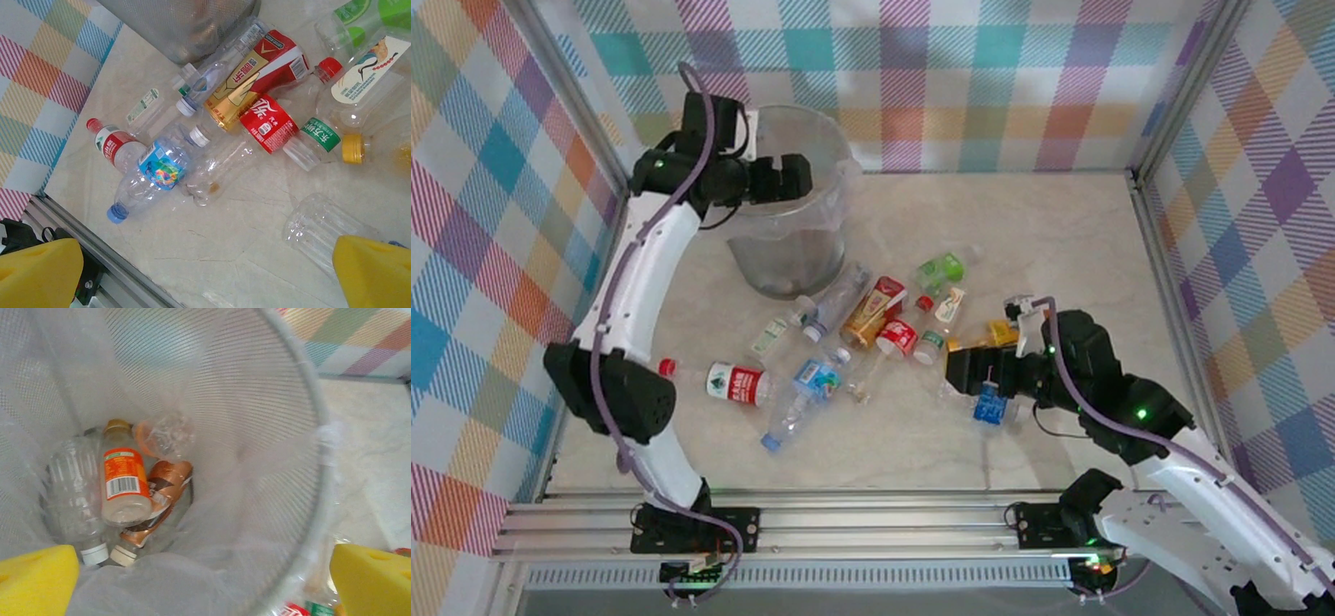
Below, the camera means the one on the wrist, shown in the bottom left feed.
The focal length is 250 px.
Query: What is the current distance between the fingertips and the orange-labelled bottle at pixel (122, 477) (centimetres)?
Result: Approximately 23.6 centimetres
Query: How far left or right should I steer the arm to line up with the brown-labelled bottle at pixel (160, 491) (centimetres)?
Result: Left by 5.8 centimetres
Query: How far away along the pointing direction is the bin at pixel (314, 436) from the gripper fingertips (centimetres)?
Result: Approximately 8.4 centimetres
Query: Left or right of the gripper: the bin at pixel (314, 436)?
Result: Right
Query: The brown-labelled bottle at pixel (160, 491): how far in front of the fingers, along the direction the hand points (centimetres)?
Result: Approximately 23.5 centimetres
